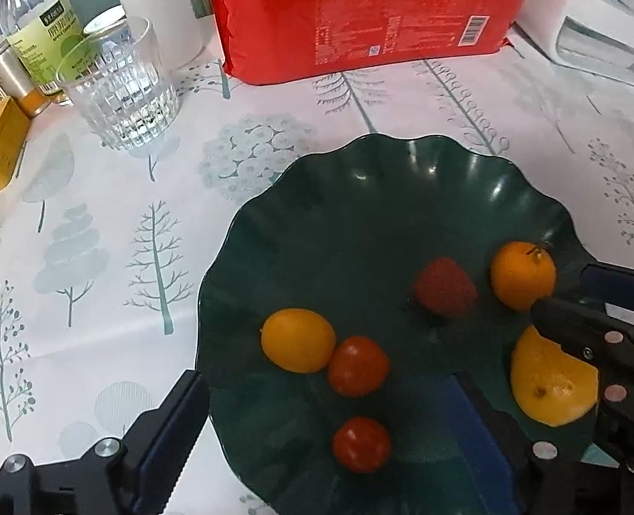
**Question:** which is deeper point 515,255 or point 136,189
**Answer:** point 136,189

**Question:** If I'm looking through this camera, how far away is point 627,279, in centimetres? Just the number.
**Answer:** 11.4

**Question:** What's the camera depth reading for point 542,73, in centimetres? Just the number.
**Answer:** 29.0

**Question:** How far into the scene is point 292,202, counting from the camera, in centimetres? Just the number.
**Answer:** 20.4

**Question:** does point 318,367 sit closer to the lens than point 488,141 does
**Answer:** yep

**Question:** how far is it point 542,73 to point 488,141
[centimetres] Just the number.
**Answer:** 15.9

